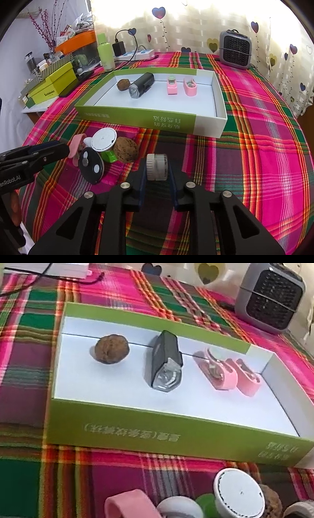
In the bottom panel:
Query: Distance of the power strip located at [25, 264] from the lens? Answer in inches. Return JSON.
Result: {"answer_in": 15.6}
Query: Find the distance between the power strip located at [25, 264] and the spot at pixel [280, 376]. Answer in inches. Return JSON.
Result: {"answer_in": 15.3}
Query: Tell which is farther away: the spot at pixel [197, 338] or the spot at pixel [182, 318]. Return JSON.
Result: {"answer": "spot at pixel [182, 318]"}
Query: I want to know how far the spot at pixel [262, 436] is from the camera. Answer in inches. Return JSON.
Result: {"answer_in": 7.7}
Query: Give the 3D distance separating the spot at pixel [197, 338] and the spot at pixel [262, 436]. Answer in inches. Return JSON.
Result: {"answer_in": 5.7}
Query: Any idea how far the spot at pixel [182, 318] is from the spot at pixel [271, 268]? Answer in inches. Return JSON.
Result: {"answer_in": 8.3}
